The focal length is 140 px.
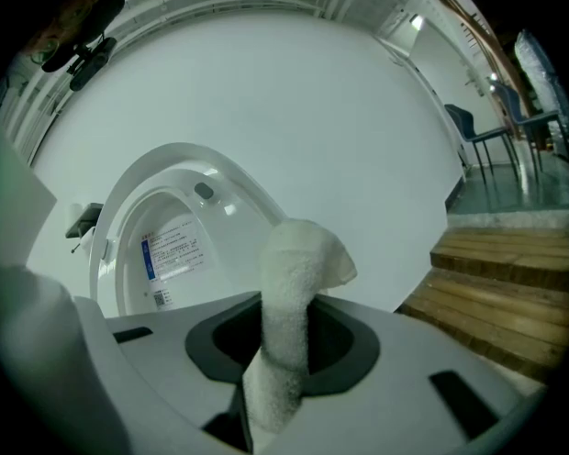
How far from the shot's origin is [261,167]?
0.393 meters

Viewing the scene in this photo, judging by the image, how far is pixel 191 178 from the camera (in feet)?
0.657

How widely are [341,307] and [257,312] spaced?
5.4 cm

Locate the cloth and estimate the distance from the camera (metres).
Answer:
(293, 287), 0.085 metres

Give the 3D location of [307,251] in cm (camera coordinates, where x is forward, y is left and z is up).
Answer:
(9.4, -1.6, -1.7)

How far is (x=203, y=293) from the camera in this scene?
20.9 centimetres

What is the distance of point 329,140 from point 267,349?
57.3cm

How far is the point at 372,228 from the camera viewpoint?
42.0cm

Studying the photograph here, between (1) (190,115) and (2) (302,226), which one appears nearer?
(2) (302,226)

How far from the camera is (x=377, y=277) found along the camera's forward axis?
0.406 meters

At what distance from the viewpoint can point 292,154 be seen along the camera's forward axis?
414mm

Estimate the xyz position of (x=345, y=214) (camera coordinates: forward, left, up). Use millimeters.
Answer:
(410, -190, 41)

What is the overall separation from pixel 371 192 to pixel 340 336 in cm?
50.5

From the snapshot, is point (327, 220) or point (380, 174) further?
point (380, 174)

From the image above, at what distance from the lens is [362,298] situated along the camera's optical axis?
39.0cm

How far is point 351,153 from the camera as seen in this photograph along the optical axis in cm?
45.0

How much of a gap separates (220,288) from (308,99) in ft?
2.295

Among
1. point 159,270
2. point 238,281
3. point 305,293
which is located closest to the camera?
point 305,293
